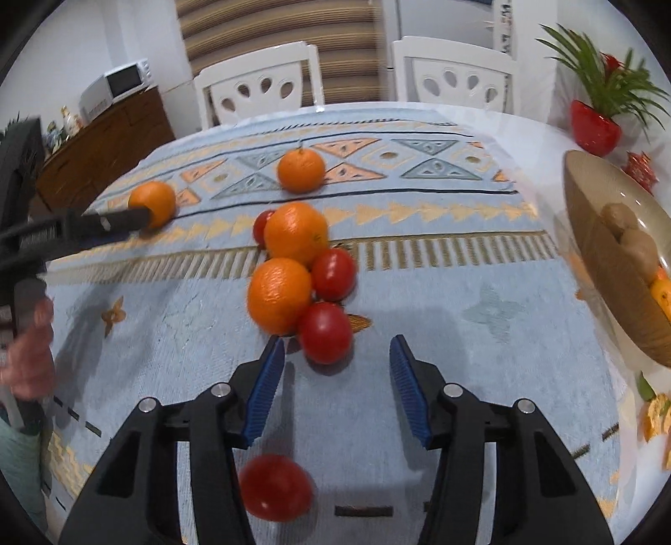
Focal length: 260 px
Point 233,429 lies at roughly 63 millimeters from the camera.
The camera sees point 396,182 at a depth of 227 millimeters.
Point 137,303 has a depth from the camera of 175 millimeters.
